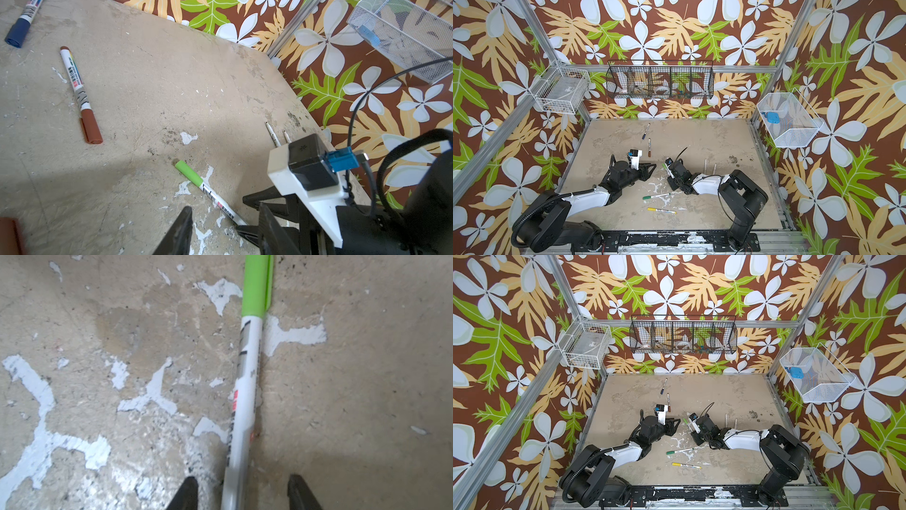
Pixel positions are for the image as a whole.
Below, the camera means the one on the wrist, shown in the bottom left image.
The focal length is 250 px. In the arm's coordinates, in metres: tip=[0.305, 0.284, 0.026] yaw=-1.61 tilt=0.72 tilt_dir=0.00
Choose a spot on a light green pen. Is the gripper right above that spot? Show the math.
Light green pen: at (239, 398)
Spot straight below the gripper: (238, 487)
Offset right in the picture: about 0.001 m
Offset up in the picture: about 0.032 m
Picture right, in the arm's axes = (cos(yaw), sin(yaw)) = (cos(-1.61), sin(-1.61)) = (-0.039, -0.999)
Picture up, in the arm's axes = (-sin(yaw), cos(yaw)) = (0.999, -0.039)
Move = offset right * picture right + offset up * picture up = 0.001 * (-0.039, -0.999) + 0.032 * (0.999, -0.039) = (0.032, -0.002) m
New position = tip + move = (0.305, 0.284) + (0.032, -0.002) = (0.337, 0.282) m
Length of the move = sqrt(0.032^2 + (-0.002)^2) = 0.032 m
Lined up (within 0.02 m)? 0.032 >= 0.02, so no
